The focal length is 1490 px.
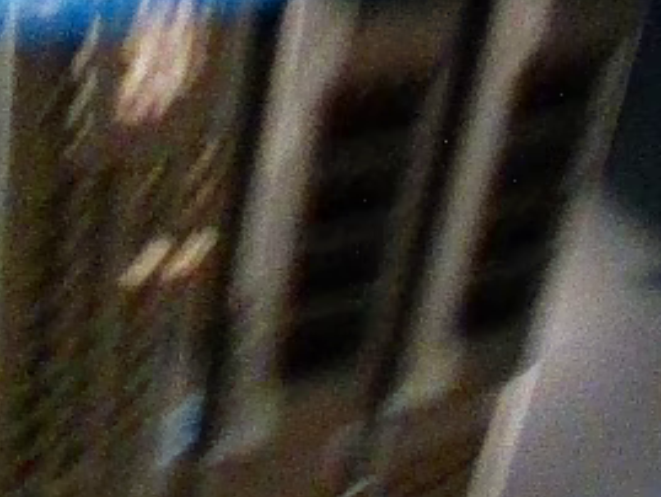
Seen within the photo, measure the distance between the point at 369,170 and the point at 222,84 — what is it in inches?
0.95

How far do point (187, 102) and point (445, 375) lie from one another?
0.064 metres

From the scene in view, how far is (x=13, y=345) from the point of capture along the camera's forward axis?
180 millimetres

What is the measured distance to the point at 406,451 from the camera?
21.8cm

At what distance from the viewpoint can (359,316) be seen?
0.644 feet

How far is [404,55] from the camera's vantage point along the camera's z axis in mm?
173

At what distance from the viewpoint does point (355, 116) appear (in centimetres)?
17.5

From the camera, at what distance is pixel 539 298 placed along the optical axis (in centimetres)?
20.9

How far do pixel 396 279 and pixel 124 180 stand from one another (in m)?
0.042

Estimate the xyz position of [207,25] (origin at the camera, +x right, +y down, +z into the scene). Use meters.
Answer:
(-0.013, -0.024, 0.161)

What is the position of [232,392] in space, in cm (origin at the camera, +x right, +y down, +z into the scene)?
(-1.2, 1.8, 19.5)

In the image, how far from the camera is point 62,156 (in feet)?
0.545

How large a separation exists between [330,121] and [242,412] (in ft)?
0.146

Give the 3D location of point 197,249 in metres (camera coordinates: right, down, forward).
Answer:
(-0.016, 0.000, 0.179)

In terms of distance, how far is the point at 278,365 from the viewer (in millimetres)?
195

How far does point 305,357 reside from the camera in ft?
0.644

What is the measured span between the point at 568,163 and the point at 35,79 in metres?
0.072
